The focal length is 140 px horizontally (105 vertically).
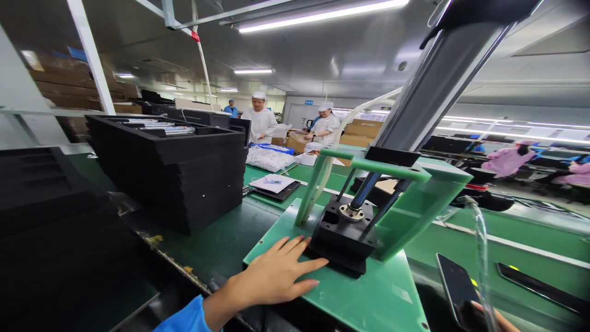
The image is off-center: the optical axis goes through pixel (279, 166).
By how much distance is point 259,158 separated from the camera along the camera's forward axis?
1.012 m

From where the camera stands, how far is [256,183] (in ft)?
2.440

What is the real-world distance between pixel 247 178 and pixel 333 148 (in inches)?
24.33

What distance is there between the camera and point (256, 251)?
0.298 meters

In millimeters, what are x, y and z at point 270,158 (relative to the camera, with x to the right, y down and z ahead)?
(-63, -77, 1005)

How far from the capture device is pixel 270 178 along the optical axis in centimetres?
81.1

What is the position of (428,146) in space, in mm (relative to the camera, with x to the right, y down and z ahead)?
(5349, -979, 5126)

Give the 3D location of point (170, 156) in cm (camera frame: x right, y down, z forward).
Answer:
(-21.5, -2.6, 28.2)

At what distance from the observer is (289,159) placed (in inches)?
43.28

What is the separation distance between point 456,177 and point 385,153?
0.367ft

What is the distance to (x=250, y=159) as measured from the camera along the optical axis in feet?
3.341

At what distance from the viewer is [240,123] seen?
1179 mm

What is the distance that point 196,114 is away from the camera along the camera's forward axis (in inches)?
40.16

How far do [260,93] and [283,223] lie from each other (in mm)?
1802

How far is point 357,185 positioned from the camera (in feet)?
2.744
